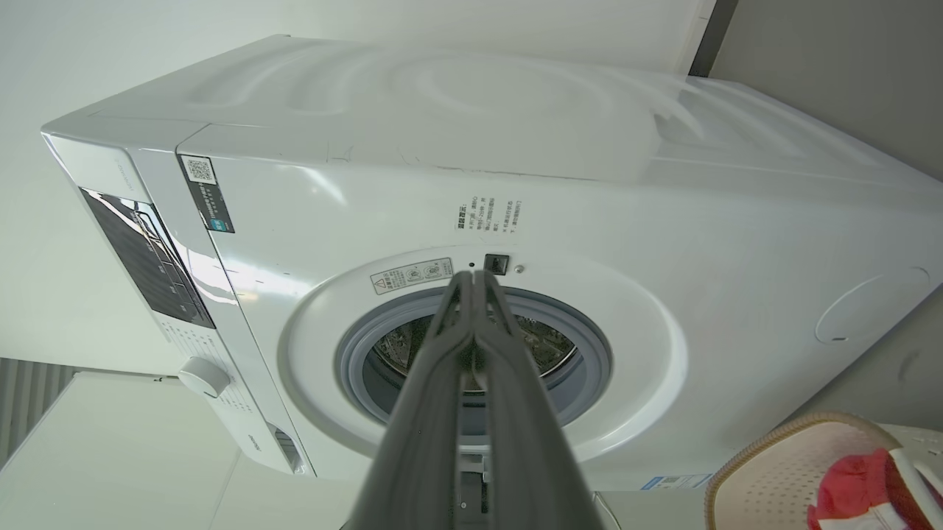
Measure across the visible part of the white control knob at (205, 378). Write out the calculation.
Actual size ≈ 5.4 cm
Edges: (184, 364), (222, 391)
Apparent size = √((222 − 184)² + (391 − 364)²) = 47 px
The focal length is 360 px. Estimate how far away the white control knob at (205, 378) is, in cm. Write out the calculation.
Depth = focal length × actual size / apparent size = 360 × 5.4 / 47 = 41.4 cm
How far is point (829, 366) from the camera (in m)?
0.42
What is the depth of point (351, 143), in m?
0.28
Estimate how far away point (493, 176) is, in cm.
26.2
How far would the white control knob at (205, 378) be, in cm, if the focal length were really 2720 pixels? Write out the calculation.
Depth = focal length × actual size / apparent size = 2720 × 5.4 / 47 = 312.5 cm
